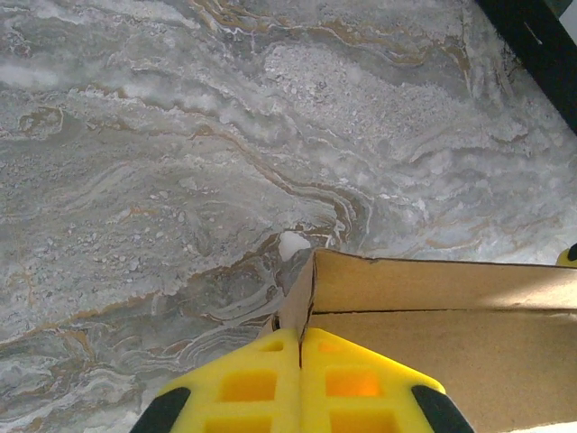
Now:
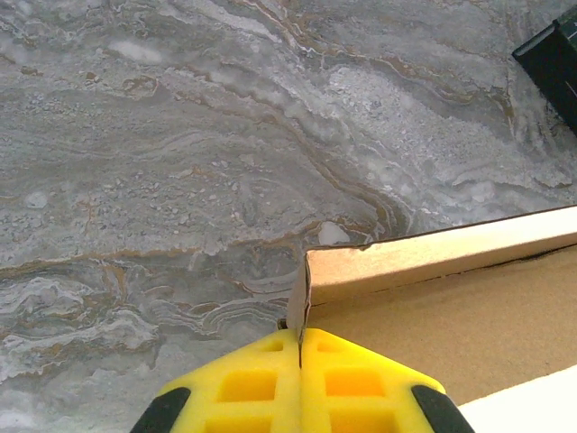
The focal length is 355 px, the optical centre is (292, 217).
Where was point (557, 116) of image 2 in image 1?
[515, 59]
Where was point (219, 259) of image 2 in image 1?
[181, 297]
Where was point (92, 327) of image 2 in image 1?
[68, 393]
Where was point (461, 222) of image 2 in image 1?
[420, 200]
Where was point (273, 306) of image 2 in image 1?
[245, 328]
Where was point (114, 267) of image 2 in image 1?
[74, 331]
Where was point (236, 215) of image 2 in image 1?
[189, 247]
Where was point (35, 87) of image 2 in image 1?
out of view
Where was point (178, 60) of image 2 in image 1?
[80, 78]
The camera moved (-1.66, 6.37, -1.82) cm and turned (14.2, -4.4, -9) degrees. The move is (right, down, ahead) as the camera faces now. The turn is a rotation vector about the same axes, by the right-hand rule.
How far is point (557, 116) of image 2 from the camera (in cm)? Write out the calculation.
In image 1: (515, 59)
Lens distortion: small
Without the rotation = (515, 59) rotated by (-14.2, 4.4, 9) degrees = (554, 187)
Disparity in y = 187 - 116 = 71 px
Pixels from centre = 187 - 217 = -30 px
Depth = (focal length * move down - pixels from centre * move ahead) / disparity = (355 * 6.37 - (-30) * (-1.82)) / 71 = (2261.35 - 54.6) / 71 = 2206.75 / 71 = 31.1 cm
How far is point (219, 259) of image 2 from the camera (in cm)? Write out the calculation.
In image 1: (181, 297)
Lens distortion: small
Without the rotation = (181, 297) rotated by (-14.2, 4.4, 9) degrees = (183, 375)
Disparity in y = 375 - 259 = 116 px
Pixels from centre = 375 - 217 = 158 px
Depth = (focal length * move down - pixels from centre * move ahead) / disparity = (355 * 6.37 - 158 * (-1.82)) / 116 = (2261.35 - (-287.56)) / 116 = 2548.91 / 116 = 22.0 cm
